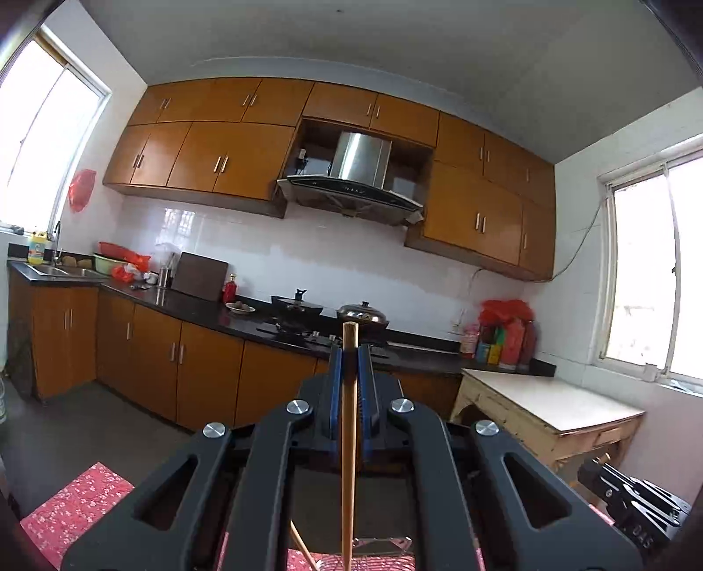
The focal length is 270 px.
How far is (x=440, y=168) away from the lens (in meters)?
1.50

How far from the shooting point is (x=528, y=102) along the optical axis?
3.974 feet

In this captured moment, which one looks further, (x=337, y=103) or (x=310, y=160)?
(x=310, y=160)

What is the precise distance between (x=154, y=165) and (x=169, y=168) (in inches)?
6.03

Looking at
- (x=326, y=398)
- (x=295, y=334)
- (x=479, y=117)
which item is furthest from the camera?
(x=479, y=117)

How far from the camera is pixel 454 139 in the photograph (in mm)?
1518

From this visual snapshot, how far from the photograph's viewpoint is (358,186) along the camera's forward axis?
137.9 cm

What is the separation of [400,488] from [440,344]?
1030 mm

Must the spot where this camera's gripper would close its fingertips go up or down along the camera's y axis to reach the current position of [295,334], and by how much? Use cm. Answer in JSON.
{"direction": "down", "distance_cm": 22.6}

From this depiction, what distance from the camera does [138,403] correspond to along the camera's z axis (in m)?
1.16

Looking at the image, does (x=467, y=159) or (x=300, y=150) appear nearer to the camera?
(x=467, y=159)

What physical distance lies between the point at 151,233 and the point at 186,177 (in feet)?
2.26

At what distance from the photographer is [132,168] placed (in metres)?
1.36

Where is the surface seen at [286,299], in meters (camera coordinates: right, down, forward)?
(-0.358, 0.079, 1.482)

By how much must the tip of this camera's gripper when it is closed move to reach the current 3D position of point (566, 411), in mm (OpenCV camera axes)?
(785, 423, 541)

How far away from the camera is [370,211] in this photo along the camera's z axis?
1617 mm

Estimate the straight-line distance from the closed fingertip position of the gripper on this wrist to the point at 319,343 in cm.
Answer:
124.1

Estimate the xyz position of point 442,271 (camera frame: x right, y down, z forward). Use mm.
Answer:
(655, -99, 1866)

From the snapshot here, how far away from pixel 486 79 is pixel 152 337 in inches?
100.24

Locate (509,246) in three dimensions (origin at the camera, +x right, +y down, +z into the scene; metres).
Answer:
(1.028, -0.256, 1.537)

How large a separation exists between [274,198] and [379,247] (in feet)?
2.52

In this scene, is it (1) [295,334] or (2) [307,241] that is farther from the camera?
(2) [307,241]

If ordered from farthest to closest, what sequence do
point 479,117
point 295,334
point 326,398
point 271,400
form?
point 479,117 → point 295,334 → point 271,400 → point 326,398

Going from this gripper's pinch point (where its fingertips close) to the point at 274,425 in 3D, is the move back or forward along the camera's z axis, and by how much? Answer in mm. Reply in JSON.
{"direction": "back", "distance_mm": 62}

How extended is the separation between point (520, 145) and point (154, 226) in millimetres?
2921

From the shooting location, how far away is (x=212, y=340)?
3.948ft

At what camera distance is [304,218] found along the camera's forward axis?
1802mm
